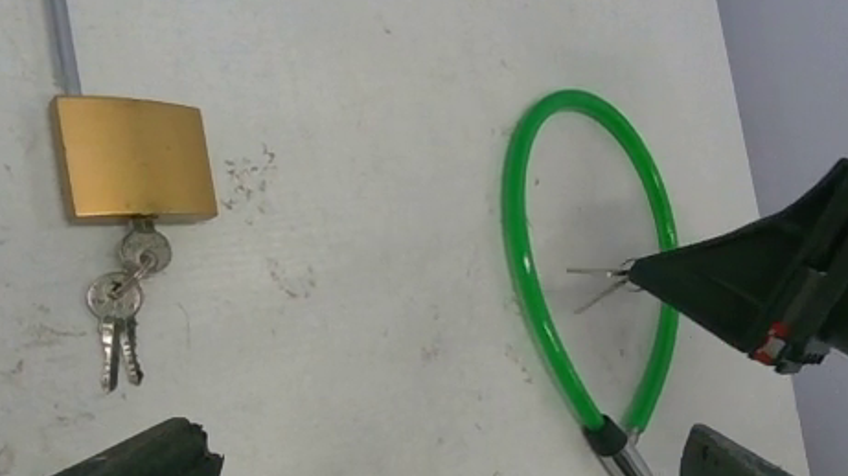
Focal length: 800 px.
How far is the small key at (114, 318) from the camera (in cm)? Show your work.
Physical span ≈ 4.4 cm
Opposite edges: (114, 272), (114, 388)
Span in the image = 388 − 272 = 116 px
Depth = focal length × physical span ÷ span in the image = 800 × 4.4 ÷ 116 = 30.3 cm
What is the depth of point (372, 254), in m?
0.397
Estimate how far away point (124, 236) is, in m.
0.309
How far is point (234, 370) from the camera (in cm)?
33.8
